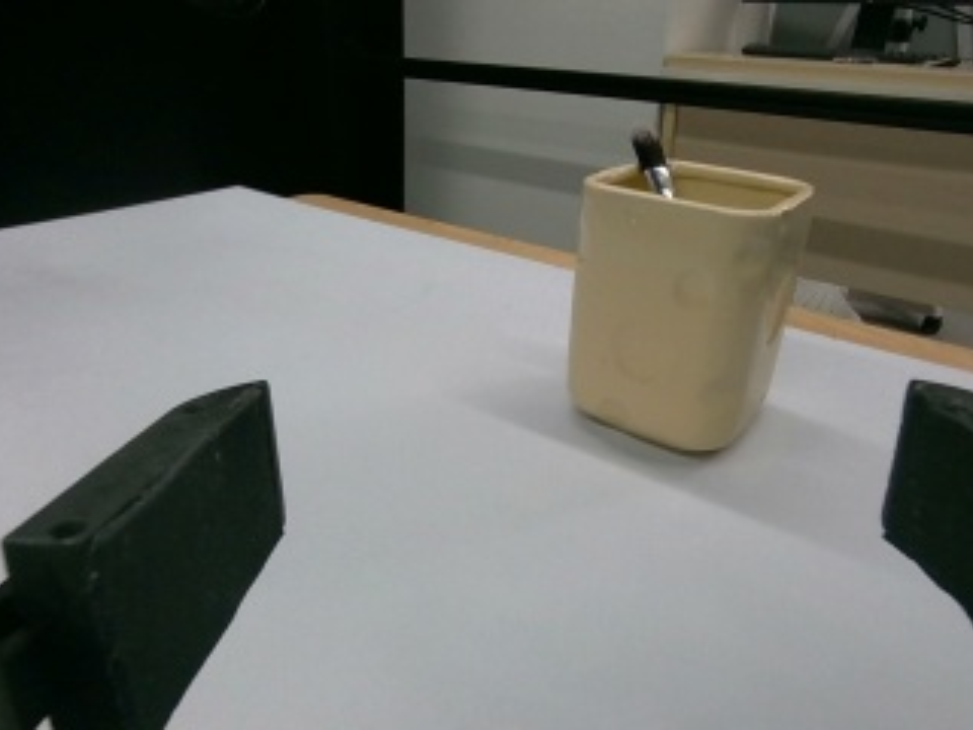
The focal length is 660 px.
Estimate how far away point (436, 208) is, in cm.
191.0
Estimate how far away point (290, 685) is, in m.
0.179
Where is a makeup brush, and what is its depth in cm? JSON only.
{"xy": [652, 165], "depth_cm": 30.2}
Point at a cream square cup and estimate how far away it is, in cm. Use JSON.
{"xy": [688, 260], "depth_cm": 24.5}
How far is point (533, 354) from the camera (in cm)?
37.0
